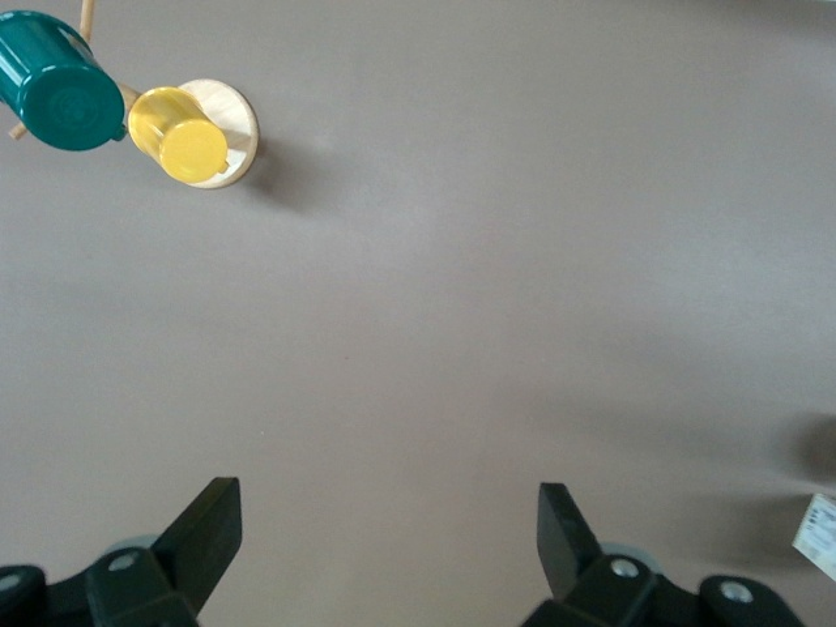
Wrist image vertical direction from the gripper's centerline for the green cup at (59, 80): Up
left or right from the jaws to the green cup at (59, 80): Left
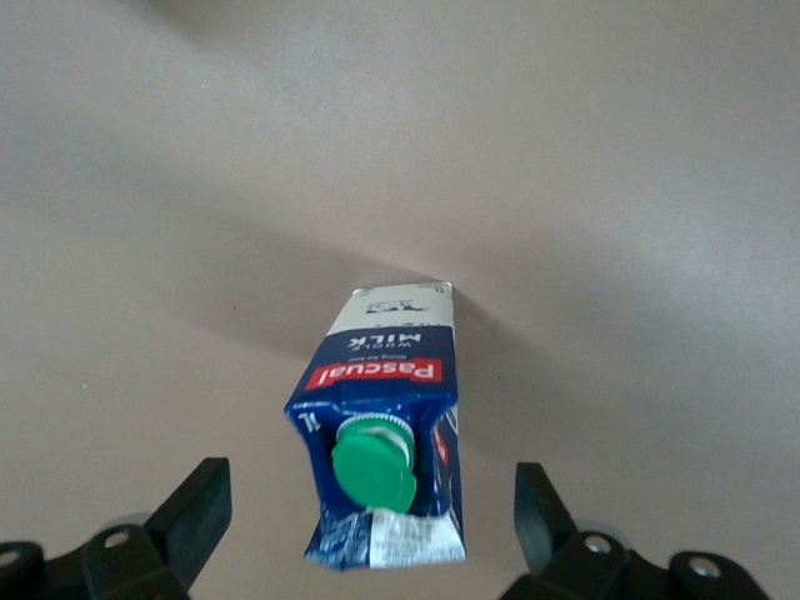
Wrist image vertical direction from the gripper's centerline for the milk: Up
